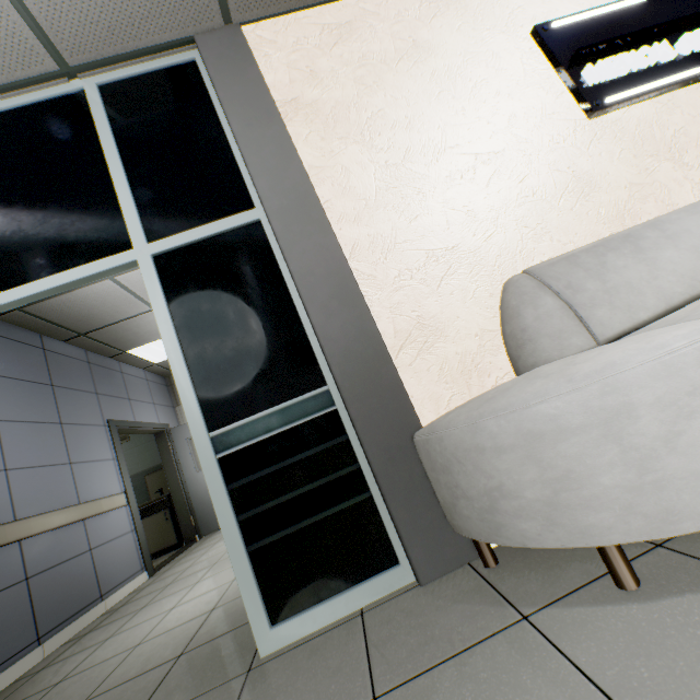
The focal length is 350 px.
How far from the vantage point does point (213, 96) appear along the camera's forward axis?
2.16 metres

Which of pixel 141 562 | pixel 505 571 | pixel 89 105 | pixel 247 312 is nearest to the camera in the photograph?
pixel 505 571

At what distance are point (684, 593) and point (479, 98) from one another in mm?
2531

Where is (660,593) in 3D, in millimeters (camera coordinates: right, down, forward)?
(834, 655, 941)

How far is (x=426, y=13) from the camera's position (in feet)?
7.64

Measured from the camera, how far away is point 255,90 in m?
2.09

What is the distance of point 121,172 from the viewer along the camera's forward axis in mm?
2004

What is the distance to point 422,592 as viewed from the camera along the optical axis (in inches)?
56.9

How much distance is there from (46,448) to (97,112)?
3.49 meters

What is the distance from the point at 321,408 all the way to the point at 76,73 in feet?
8.24

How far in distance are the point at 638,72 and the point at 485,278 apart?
1.77 m

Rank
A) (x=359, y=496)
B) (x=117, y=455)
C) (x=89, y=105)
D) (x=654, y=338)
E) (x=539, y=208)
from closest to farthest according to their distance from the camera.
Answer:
1. (x=654, y=338)
2. (x=359, y=496)
3. (x=539, y=208)
4. (x=89, y=105)
5. (x=117, y=455)

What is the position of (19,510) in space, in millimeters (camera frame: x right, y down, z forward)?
(-3037, 1471, 3213)

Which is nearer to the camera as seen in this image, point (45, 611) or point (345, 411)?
point (345, 411)

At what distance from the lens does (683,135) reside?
217 cm

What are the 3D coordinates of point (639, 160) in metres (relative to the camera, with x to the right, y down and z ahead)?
(1.74, -1.14, 2.11)

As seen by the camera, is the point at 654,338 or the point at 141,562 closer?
the point at 654,338

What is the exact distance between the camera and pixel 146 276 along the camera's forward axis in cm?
186

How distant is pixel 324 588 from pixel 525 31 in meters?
3.52

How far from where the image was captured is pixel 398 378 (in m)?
1.70

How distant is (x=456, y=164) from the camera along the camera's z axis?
2.05m

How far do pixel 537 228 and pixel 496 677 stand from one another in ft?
6.52
